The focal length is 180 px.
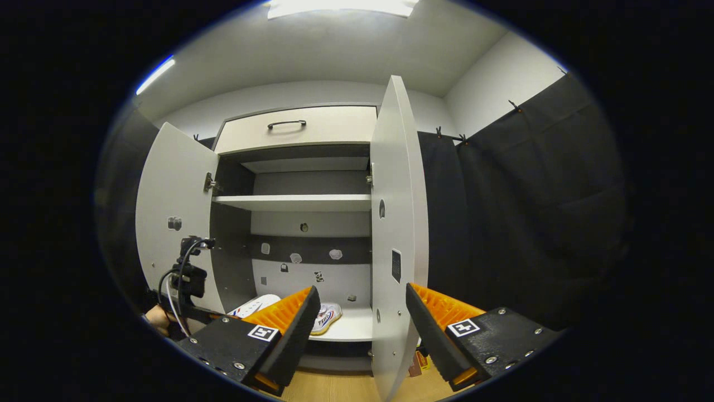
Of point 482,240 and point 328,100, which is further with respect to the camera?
point 328,100

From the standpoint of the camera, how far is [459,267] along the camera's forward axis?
0.836 metres

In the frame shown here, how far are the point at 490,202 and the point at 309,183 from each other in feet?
3.154

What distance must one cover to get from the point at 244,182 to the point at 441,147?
3.715 ft

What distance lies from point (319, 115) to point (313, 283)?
708 millimetres

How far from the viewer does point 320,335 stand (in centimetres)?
39.2

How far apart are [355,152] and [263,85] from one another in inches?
92.11

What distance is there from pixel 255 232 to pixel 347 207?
0.428 m

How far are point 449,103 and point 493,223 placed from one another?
2007 millimetres

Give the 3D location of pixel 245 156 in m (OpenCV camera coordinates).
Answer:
(-0.365, -0.181, 0.476)

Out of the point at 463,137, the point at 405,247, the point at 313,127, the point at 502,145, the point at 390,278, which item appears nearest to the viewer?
the point at 405,247

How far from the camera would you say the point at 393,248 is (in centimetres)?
22.2

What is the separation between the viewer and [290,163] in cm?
61.2

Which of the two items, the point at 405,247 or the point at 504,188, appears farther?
the point at 504,188

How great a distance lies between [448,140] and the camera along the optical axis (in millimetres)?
1040

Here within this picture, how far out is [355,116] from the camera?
47.2 cm

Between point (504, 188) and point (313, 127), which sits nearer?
point (313, 127)

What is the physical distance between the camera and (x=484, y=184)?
2.834 feet

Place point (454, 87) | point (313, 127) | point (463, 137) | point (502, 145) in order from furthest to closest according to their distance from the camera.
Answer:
1. point (454, 87)
2. point (463, 137)
3. point (502, 145)
4. point (313, 127)

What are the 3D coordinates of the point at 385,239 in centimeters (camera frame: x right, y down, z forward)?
(4.3, 6.1, 27.4)

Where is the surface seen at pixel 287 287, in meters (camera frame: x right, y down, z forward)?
(-0.302, 0.401, 0.646)

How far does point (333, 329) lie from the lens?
437mm

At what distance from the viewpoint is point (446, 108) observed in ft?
6.159
